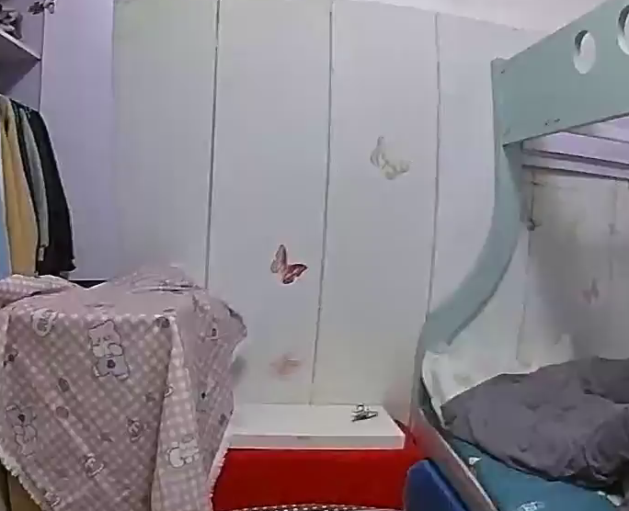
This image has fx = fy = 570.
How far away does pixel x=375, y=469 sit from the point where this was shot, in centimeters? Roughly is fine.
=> About 166 cm.
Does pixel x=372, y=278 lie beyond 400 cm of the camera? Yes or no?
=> No.
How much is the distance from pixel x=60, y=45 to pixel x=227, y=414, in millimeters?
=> The distance is about 1343 mm.
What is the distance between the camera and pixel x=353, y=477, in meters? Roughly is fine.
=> That's 1.65 m.
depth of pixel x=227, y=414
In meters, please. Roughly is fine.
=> It's 1.65 m away.
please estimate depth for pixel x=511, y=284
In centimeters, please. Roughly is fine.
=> I'd estimate 204 cm.
